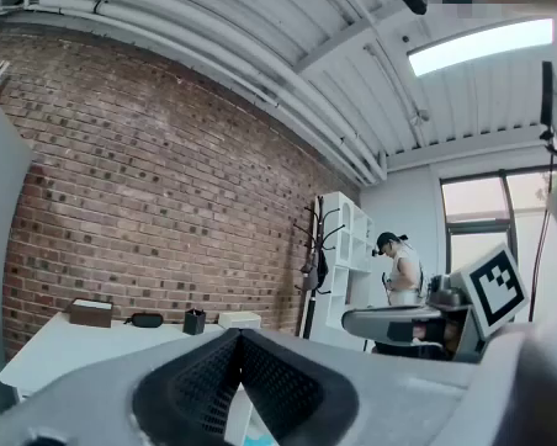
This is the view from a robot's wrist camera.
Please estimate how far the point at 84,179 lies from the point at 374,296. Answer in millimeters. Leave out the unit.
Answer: 2885
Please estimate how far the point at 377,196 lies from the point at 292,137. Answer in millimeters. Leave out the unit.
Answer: 1670
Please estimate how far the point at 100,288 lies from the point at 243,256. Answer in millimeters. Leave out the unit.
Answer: 916
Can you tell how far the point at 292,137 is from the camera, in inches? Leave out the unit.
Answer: 74
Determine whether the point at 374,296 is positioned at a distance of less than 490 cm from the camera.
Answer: yep
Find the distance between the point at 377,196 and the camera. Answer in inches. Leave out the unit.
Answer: 109
